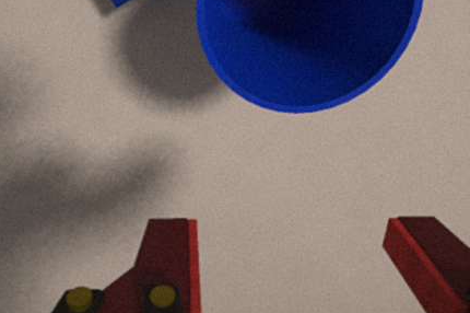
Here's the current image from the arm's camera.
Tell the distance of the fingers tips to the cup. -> Around 158 millimetres.
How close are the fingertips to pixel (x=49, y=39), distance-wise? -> Around 202 millimetres.
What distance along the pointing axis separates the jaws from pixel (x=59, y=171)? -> Around 169 millimetres.
